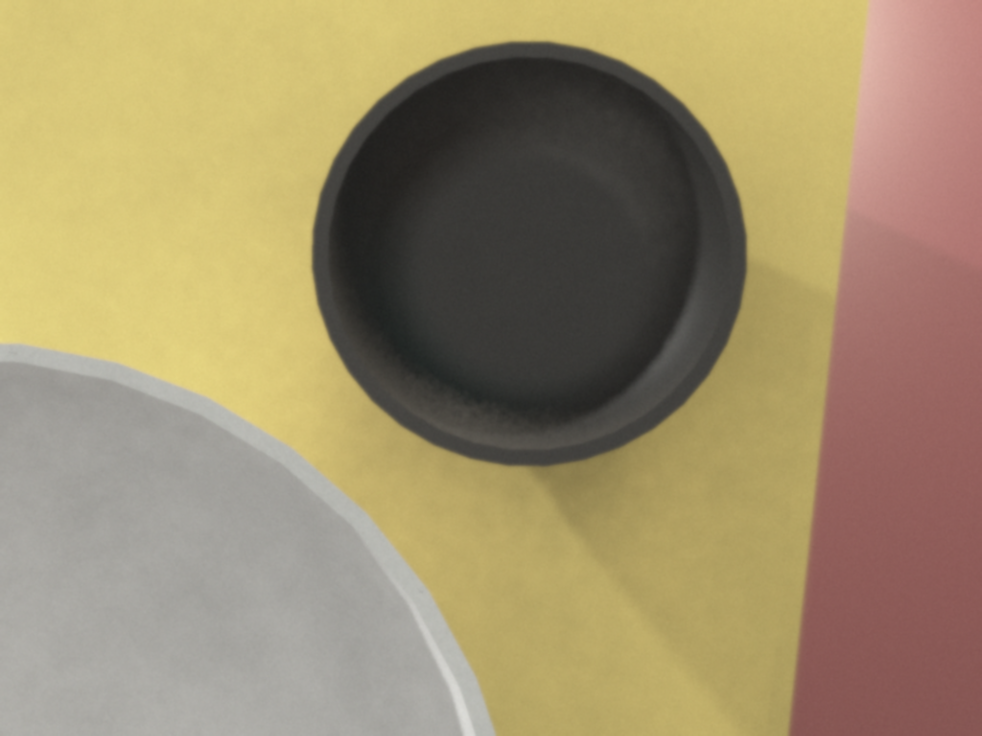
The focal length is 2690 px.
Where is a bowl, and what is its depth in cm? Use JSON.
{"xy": [529, 253], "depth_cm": 49.6}
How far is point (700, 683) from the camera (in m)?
0.49
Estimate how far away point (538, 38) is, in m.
0.51
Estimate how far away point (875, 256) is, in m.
0.95
